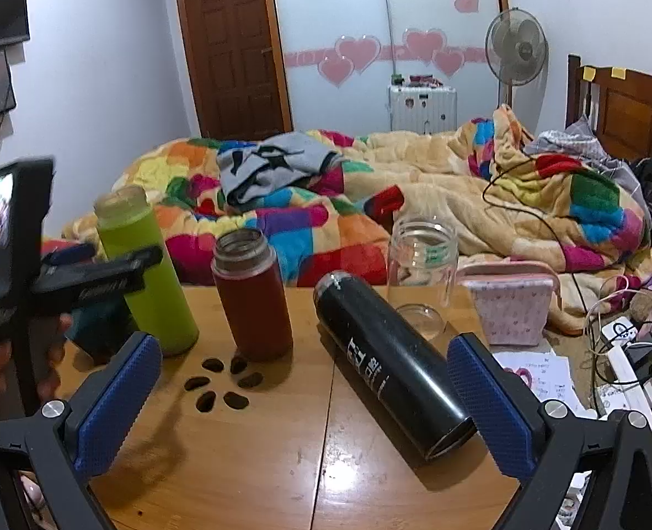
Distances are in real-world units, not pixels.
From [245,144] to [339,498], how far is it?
1171 millimetres

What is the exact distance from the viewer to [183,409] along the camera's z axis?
288mm

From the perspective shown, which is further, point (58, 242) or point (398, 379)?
point (58, 242)

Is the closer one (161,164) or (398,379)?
(398,379)

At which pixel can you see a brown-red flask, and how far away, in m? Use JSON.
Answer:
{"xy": [253, 296], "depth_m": 0.293}

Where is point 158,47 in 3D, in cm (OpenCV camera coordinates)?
(-132.4, -172.8, 207.3)

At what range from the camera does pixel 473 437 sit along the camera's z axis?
243mm

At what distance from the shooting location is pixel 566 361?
0.47 m

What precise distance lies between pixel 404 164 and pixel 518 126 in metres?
0.39

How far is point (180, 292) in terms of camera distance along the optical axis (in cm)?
34.2

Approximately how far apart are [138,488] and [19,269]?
0.20 metres

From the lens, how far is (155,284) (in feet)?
1.00

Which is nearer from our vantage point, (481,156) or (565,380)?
(565,380)

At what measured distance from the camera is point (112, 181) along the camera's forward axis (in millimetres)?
1737

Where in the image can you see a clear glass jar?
(422,276)

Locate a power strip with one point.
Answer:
(623,368)

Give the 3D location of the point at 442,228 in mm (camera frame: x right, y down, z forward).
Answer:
(113, -34, 316)

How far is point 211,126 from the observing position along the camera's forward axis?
277.4 cm

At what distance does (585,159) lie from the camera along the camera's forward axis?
0.61 meters

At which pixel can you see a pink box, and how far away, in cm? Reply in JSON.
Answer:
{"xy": [512, 308], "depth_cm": 49.5}

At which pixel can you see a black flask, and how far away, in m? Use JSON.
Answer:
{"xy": [393, 363], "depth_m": 0.255}

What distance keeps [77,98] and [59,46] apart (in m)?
0.34
